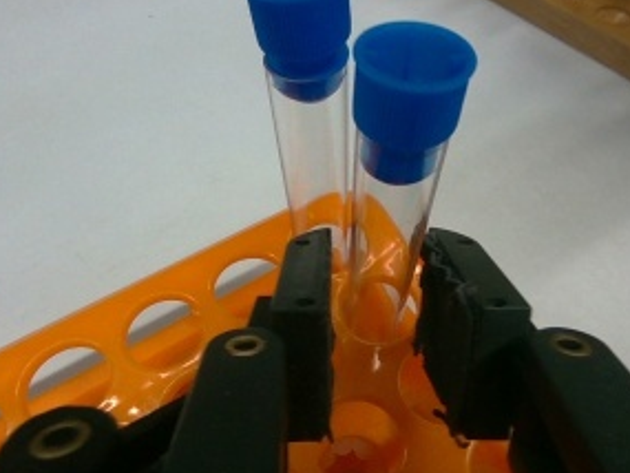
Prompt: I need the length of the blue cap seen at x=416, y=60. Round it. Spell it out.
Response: two centimetres

